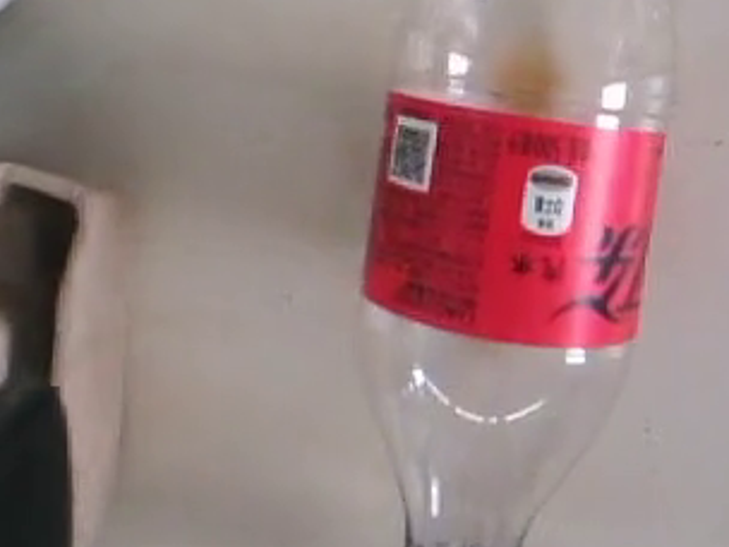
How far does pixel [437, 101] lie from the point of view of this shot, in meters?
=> 0.24 meters
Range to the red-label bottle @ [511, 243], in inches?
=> 9 inches
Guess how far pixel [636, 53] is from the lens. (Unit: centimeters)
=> 28 centimeters
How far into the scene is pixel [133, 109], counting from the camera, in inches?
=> 12 inches
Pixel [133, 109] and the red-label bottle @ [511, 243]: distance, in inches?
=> 5 inches
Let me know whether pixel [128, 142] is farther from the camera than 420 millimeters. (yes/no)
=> No
